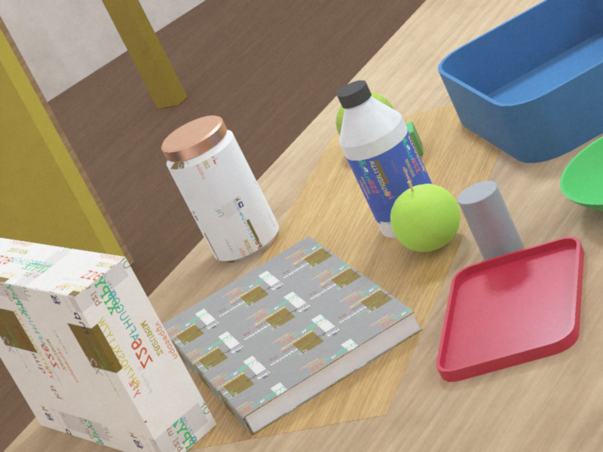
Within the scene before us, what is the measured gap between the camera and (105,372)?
1449 millimetres

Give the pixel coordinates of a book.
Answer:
[288,332]

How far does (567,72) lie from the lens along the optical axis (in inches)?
71.79

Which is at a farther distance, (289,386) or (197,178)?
(197,178)

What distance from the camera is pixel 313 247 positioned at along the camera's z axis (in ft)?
5.503

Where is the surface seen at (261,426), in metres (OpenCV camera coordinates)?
(-0.033, 0.167, 1.459)

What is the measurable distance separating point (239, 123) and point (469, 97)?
2666 mm

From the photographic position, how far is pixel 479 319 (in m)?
1.456

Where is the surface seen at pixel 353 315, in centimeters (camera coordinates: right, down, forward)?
(4.5, 7.7, 152.1)

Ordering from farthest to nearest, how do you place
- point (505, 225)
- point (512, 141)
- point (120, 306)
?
point (512, 141) > point (505, 225) > point (120, 306)

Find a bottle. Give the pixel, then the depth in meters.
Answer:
[378, 151], 1.622 meters

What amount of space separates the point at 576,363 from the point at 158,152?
3.183 metres

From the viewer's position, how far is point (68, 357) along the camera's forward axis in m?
1.489

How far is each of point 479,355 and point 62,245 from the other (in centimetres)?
228.7

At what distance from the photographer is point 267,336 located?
1.556m

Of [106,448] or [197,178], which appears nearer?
[106,448]

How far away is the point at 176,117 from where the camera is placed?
464.0 cm

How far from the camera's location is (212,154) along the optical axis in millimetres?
1721

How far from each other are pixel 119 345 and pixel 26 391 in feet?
0.712
